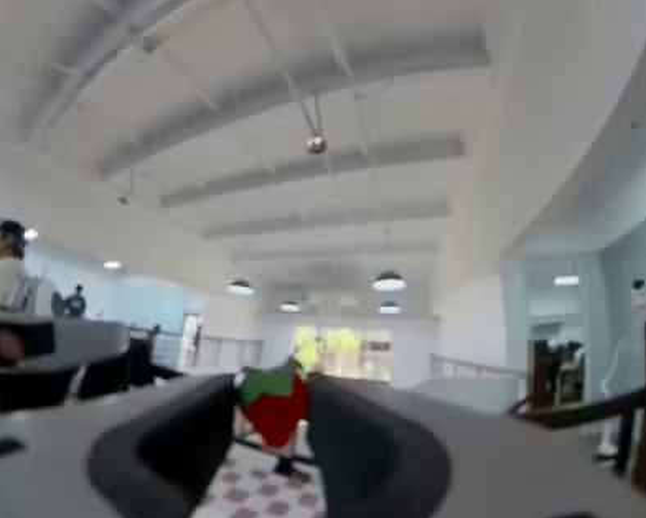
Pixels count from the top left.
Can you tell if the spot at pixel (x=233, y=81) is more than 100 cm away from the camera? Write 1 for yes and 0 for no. 1
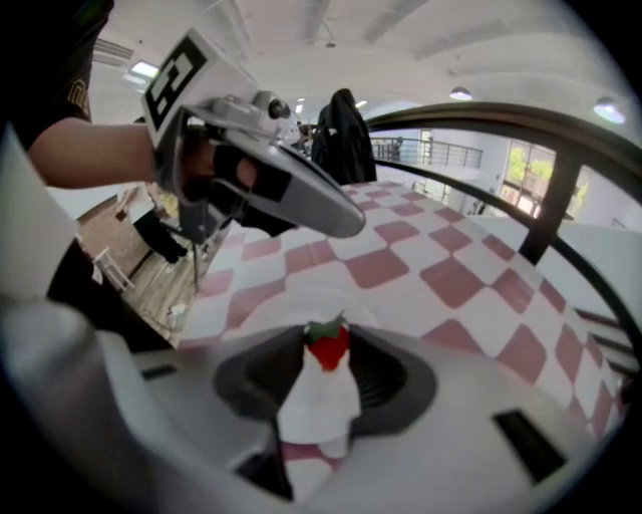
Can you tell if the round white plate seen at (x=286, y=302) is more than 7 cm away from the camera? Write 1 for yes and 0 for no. 1
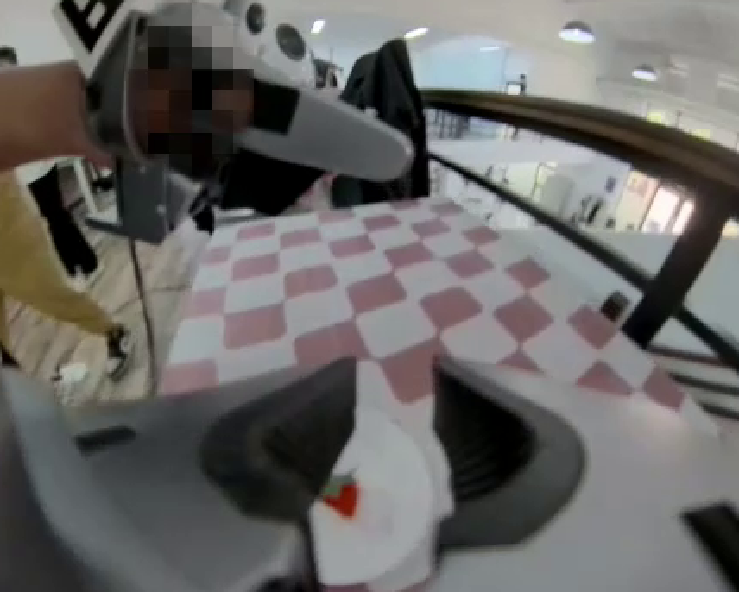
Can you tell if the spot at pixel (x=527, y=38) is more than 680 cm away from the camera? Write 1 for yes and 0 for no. 0
